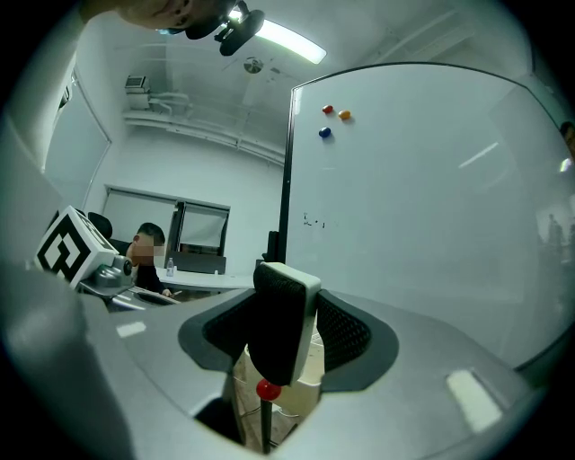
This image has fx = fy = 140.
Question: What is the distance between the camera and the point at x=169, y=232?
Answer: about 1673 mm

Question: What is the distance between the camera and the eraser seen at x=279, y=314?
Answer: about 86 mm

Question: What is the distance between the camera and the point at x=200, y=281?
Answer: about 1243 mm

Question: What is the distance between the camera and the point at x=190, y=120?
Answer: about 1529 mm

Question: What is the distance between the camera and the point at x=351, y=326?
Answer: about 53 mm

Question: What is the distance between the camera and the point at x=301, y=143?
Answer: about 313 mm

